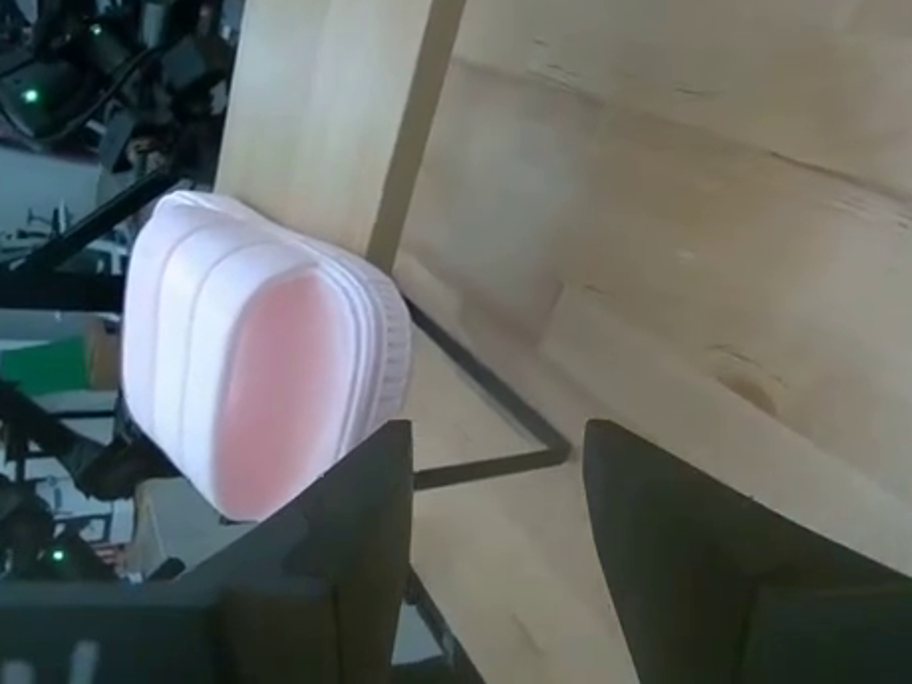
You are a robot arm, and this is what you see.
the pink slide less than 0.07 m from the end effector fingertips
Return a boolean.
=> False
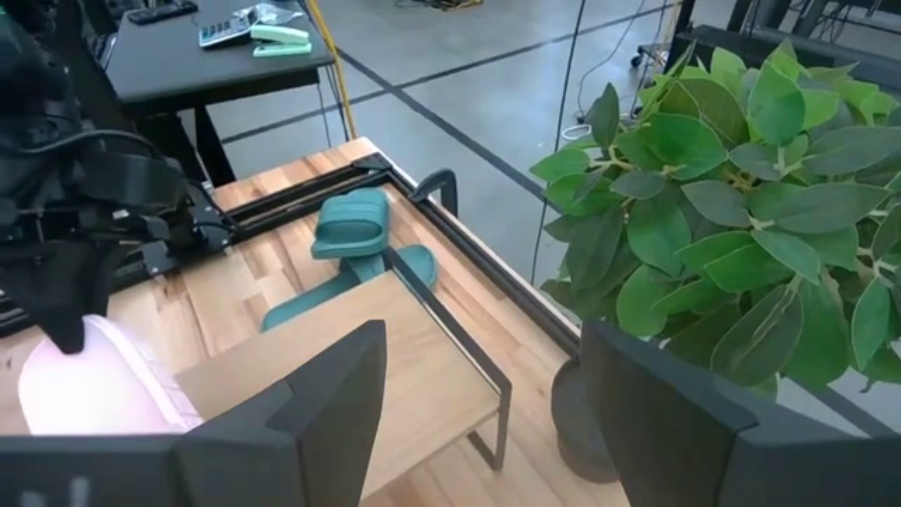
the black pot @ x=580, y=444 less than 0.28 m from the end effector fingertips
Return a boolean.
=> False
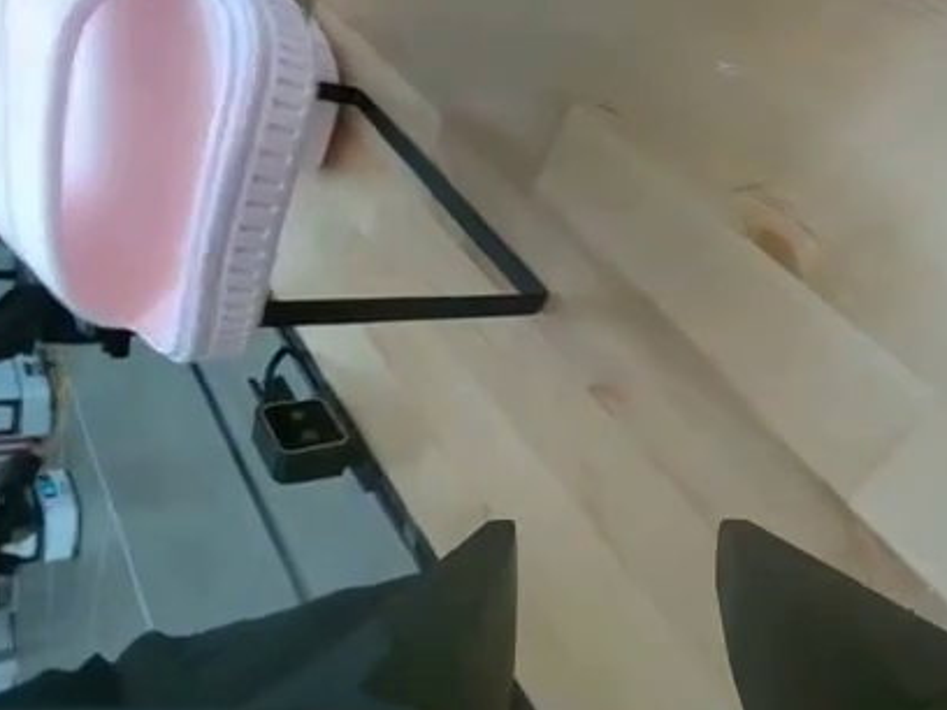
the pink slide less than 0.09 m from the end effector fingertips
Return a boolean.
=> False
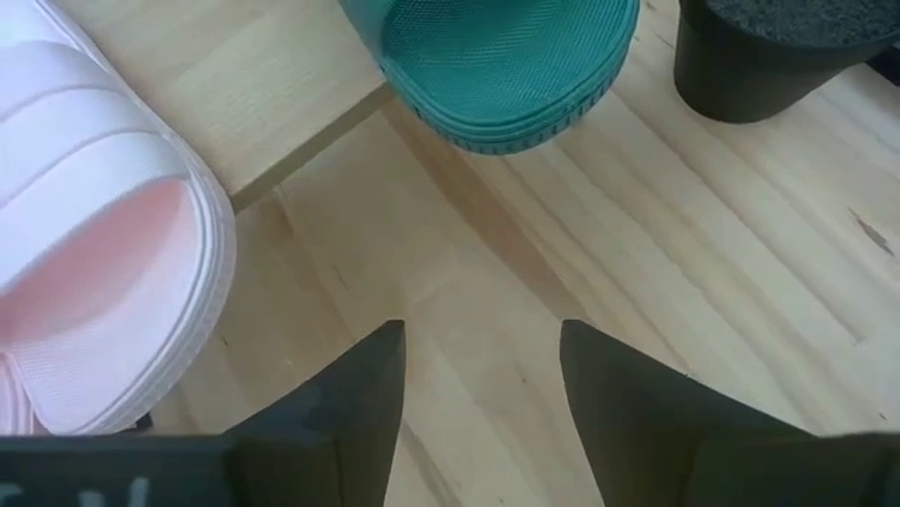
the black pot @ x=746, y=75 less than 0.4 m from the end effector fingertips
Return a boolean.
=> True
